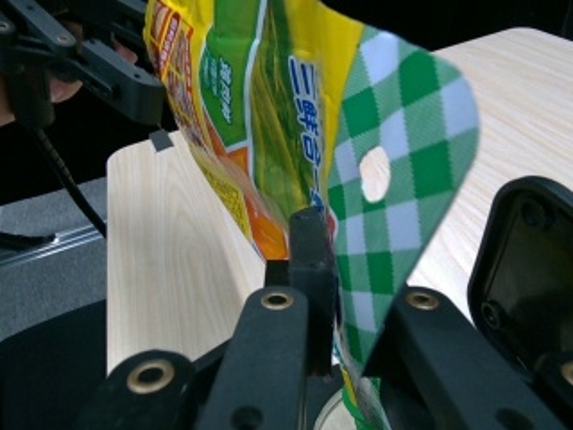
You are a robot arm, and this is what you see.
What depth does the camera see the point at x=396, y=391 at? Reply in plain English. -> Somewhere near 6.9 cm.
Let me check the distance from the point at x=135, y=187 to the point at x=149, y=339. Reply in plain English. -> Just about 18.8 cm.
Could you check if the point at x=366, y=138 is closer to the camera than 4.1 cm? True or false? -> False.
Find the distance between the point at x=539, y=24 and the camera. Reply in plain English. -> Roughly 121.2 cm from the viewpoint.
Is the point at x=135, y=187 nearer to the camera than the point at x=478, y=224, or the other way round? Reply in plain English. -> Pretty sure it's the point at x=478, y=224.
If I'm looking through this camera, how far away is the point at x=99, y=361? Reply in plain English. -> Somewhere near 34.6 cm.
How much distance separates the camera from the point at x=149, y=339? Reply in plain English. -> I'd estimate 27.1 cm.
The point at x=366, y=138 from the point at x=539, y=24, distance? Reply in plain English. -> Around 151.2 cm, point to point.
